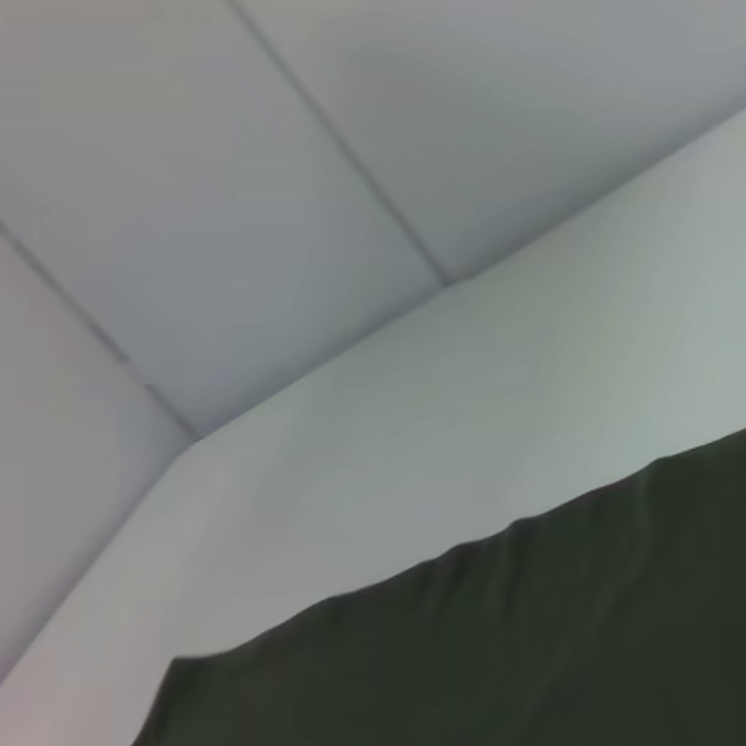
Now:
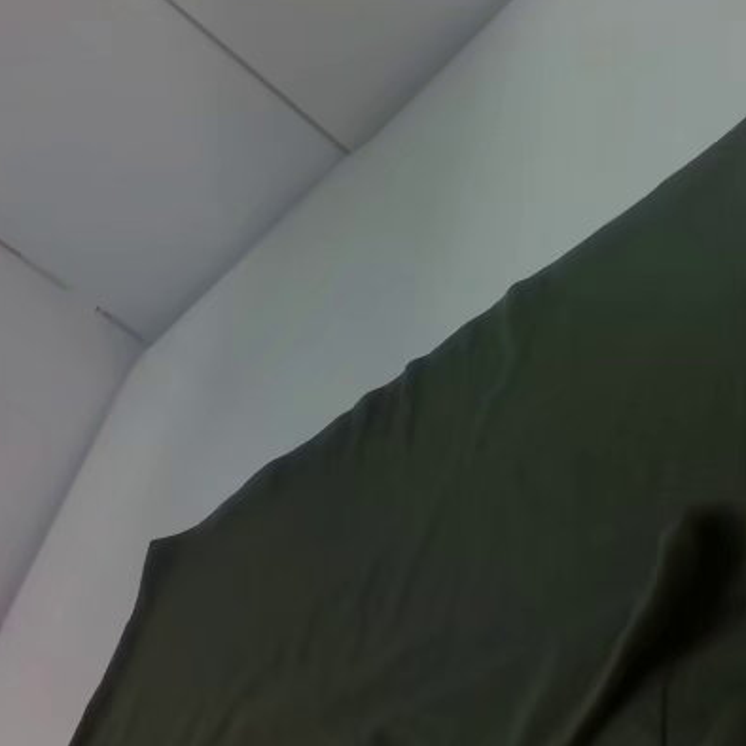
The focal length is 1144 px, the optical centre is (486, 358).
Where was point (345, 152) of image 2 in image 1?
[448, 282]
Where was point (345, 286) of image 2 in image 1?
[436, 420]
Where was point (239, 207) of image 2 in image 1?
[325, 316]
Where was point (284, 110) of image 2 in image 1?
[396, 229]
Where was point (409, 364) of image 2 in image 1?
[516, 522]
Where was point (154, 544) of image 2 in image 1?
[176, 662]
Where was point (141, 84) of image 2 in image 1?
[258, 176]
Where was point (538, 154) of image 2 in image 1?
[688, 323]
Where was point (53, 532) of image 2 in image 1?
[56, 619]
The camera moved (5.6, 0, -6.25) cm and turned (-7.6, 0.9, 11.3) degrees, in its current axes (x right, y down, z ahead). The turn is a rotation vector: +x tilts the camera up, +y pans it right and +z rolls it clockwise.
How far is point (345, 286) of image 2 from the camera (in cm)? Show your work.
In image 1: (436, 420)
Lens distortion: small
Corrected for the turn = (436, 420) rotated by (7.6, -0.9, -11.3) degrees = (416, 279)
Shift in x = 416 - 345 = 71 px
Pixels from centre = 416 - 486 = -70 px
Depth = (focal length * move right - pixels from centre * move ahead) / shift = (1144 * 5.6 - (-70) * (-6.25)) / 71 = (6406.4 - 437.5) / 71 = 5968.9 / 71 = 84.1 cm
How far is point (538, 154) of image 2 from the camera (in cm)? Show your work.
In image 1: (688, 323)
Lens distortion: small
Corrected for the turn = (688, 323) rotated by (7.6, -0.9, -11.3) degrees = (647, 133)
Shift in x = 647 - 538 = 109 px
Pixels from centre = 647 - 486 = 161 px
Depth = (focal length * move right - pixels from centre * move ahead) / shift = (1144 * 5.6 - 161 * (-6.25)) / 109 = (6406.4 - (-1006.25)) / 109 = 7412.65 / 109 = 68.0 cm
